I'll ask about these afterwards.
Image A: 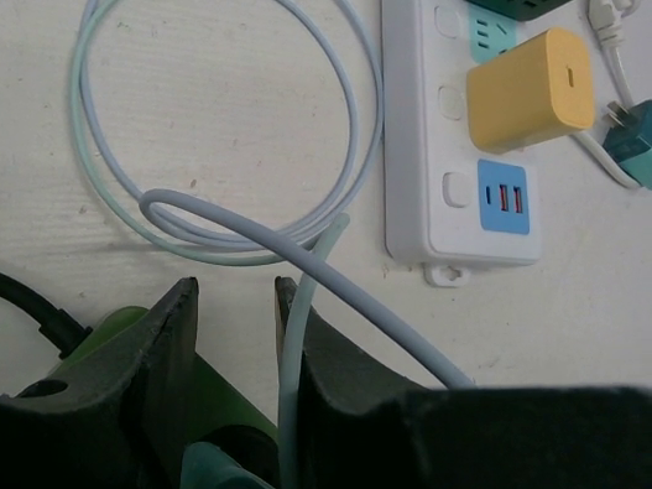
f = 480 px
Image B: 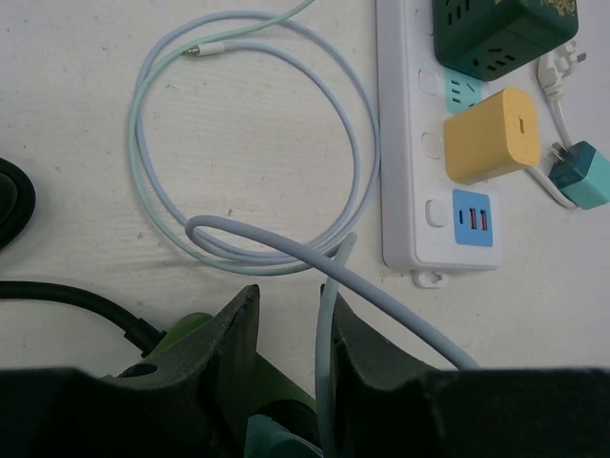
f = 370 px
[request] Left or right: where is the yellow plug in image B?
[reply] right
